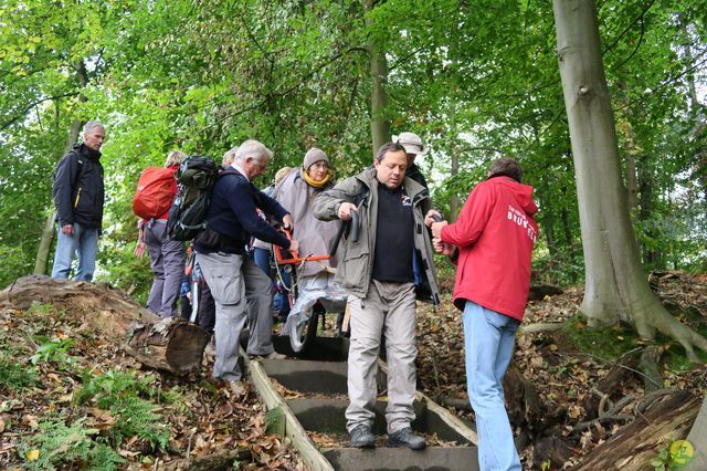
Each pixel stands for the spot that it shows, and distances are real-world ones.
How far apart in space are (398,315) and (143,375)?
7.51ft

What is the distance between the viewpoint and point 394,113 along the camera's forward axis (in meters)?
11.1

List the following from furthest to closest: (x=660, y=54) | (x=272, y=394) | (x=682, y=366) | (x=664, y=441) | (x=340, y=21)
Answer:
(x=660, y=54) > (x=340, y=21) > (x=682, y=366) > (x=272, y=394) > (x=664, y=441)

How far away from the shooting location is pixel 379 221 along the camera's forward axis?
507cm

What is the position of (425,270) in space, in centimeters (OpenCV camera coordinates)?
(57, 28, 503)

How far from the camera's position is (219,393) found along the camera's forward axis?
224 inches

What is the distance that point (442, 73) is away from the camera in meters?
11.1

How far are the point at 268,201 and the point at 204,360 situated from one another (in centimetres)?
176

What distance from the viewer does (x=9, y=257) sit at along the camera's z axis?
690 inches

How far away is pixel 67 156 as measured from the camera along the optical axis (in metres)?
8.02

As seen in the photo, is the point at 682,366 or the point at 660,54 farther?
the point at 660,54

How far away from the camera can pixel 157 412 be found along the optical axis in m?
4.86

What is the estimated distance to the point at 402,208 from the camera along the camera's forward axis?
16.9 ft

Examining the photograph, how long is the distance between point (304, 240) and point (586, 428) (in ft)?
10.9

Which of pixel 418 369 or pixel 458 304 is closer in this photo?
pixel 458 304

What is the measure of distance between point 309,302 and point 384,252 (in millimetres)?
1665

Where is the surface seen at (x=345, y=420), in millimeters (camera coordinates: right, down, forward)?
(-71, 1590, 5445)

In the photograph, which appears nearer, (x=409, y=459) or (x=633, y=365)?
(x=409, y=459)

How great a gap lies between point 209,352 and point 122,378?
5.96 ft

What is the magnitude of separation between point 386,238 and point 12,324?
3670 mm

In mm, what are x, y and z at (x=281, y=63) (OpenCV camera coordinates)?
(-1236, -2935, 10828)

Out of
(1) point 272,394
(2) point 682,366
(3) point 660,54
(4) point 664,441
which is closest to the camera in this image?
(4) point 664,441

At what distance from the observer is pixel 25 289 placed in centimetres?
692
